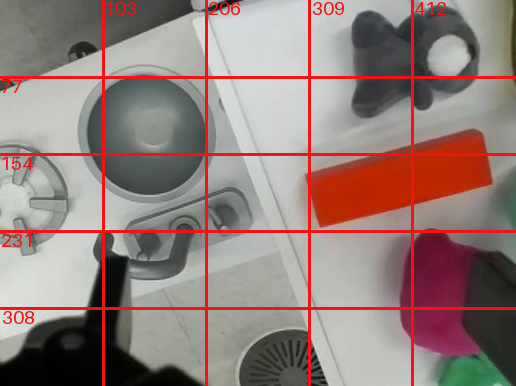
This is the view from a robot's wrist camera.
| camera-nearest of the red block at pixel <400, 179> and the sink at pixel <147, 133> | red block |
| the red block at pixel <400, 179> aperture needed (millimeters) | 31 |
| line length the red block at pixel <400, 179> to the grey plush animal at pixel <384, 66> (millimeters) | 64 |
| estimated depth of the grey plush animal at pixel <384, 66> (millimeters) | 295 |
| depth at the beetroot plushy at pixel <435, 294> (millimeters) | 318 |
